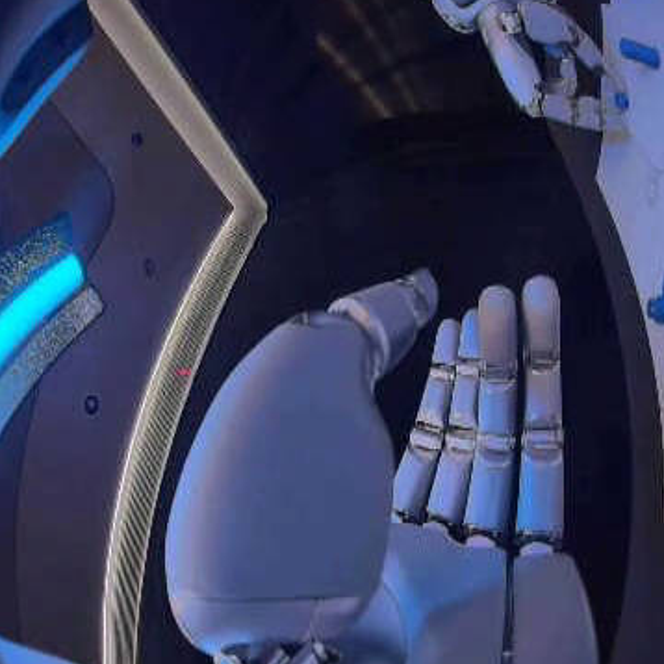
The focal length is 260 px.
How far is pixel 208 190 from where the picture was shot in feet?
5.474

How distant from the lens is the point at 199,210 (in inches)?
64.48

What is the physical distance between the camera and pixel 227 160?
1.741m

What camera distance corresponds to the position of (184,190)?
150.8cm

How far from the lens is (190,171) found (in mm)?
1511

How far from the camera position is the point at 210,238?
1.750 meters

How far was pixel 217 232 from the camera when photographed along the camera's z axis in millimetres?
1792

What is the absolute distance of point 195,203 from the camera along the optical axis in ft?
5.247
